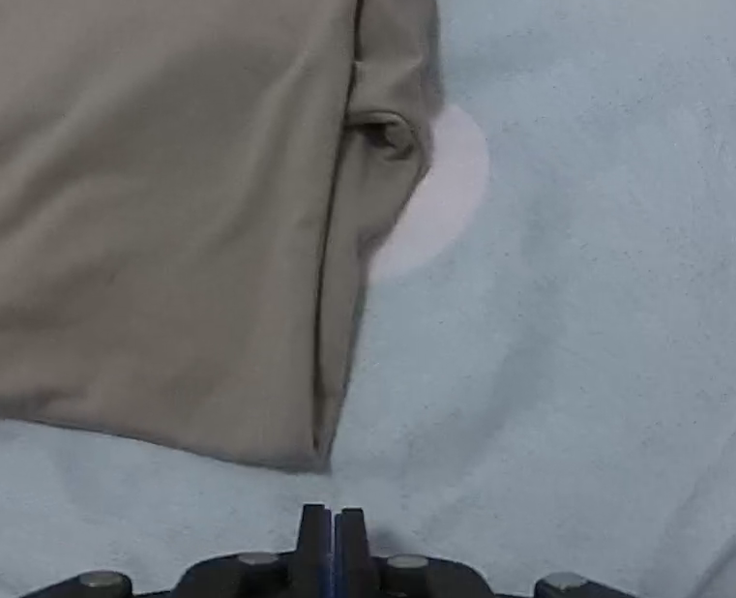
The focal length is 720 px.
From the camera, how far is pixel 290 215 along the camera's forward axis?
0.20 m

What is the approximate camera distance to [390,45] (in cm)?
21.2

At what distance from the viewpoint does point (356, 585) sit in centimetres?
9.6

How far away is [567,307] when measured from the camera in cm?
18.6

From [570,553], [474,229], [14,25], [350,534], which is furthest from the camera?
[14,25]

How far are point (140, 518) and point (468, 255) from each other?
0.381 ft

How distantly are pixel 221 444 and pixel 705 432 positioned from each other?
12.8cm

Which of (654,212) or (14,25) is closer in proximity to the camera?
(654,212)

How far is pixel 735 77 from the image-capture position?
195 millimetres

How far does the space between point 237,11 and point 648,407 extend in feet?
0.57

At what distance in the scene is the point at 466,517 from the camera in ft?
0.58

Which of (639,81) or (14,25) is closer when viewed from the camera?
(639,81)

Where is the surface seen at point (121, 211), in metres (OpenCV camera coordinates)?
(-0.075, -0.028, 0.215)

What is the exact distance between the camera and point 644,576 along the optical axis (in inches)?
6.48

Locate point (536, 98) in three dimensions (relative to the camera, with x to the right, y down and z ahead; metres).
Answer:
(0.049, -0.059, 0.203)

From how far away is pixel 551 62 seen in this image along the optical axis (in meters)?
0.20

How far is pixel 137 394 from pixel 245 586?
0.391 feet

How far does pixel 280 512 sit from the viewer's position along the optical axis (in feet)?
0.61

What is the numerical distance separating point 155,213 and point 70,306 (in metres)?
0.04

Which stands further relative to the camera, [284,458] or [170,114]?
[170,114]

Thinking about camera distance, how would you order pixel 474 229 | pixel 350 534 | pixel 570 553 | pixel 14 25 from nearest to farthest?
pixel 350 534 < pixel 570 553 < pixel 474 229 < pixel 14 25

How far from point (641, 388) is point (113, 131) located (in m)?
0.18

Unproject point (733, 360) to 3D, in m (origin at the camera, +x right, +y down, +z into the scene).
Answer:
(0.096, 0.015, 0.174)
